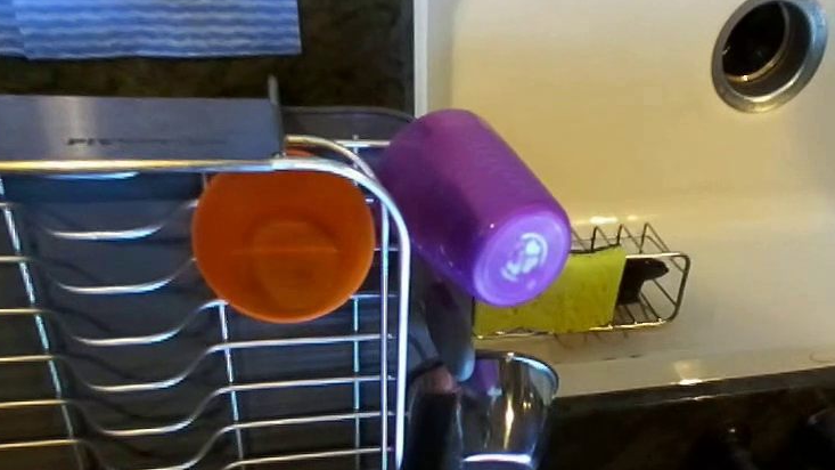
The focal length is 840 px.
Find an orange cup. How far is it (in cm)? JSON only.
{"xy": [285, 248], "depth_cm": 39.0}
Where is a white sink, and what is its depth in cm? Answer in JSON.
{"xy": [812, 173], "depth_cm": 85.3}
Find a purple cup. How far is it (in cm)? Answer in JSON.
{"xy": [476, 209], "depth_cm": 36.9}
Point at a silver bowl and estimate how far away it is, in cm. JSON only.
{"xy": [513, 415], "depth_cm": 44.6}
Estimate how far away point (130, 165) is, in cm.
32.7
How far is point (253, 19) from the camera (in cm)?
41.9
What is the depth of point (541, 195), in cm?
37.7
